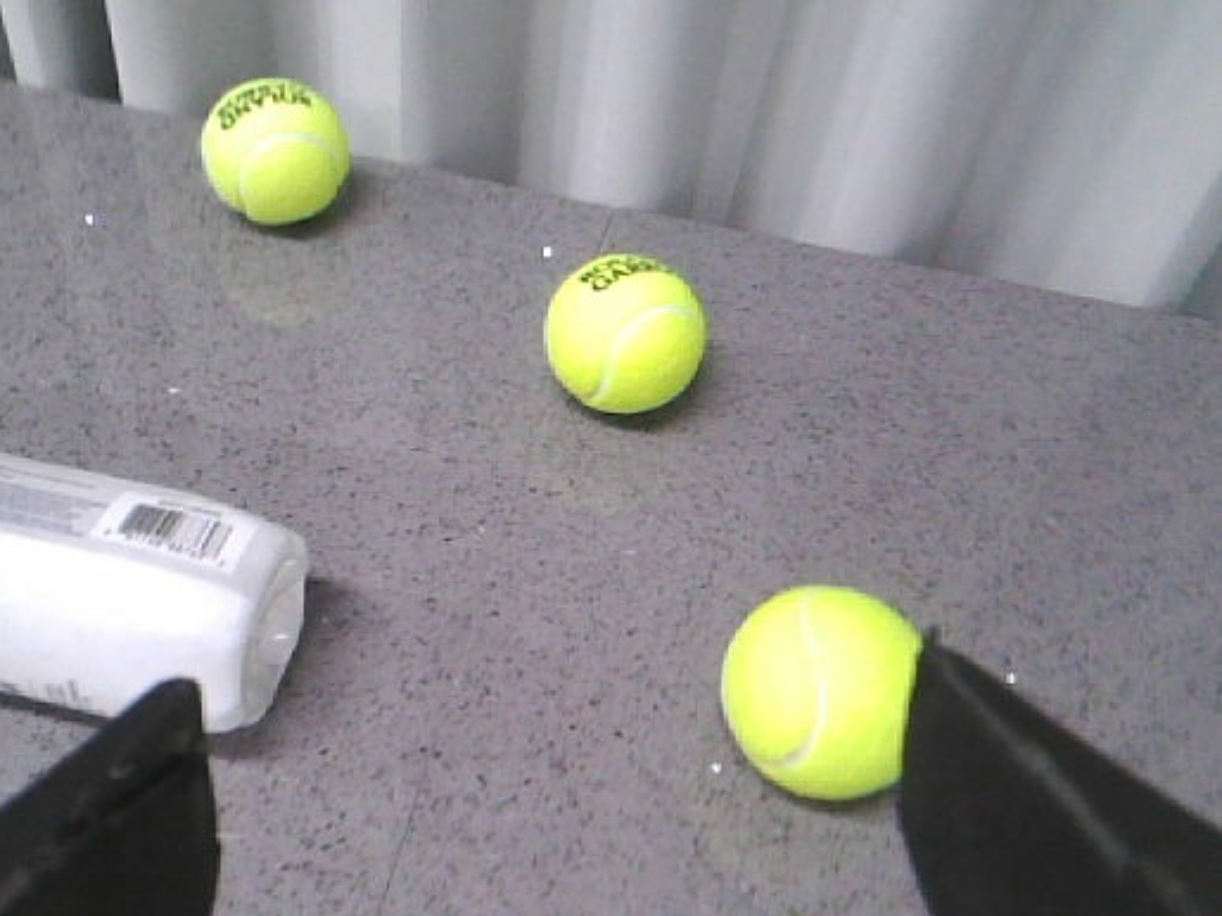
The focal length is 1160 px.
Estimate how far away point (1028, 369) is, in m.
0.55
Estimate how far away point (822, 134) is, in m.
0.59
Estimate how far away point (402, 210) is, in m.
0.61
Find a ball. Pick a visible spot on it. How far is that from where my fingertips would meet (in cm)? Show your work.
Where the fingertips would meet: at (559, 746), depth ≈ 11.7 cm
Ball: at (819, 668), depth ≈ 35.0 cm
Forward = object depth - fingertip depth = 35.0 - 11.7 = 23.3 cm
Right of the fingertips ≈ 8.0 cm
Down from the fingertips ≈ 3.9 cm
Total distance = √(forward² + right² + down²) = √(23.3² + 8.0² + 3.9²) = 24.9 cm
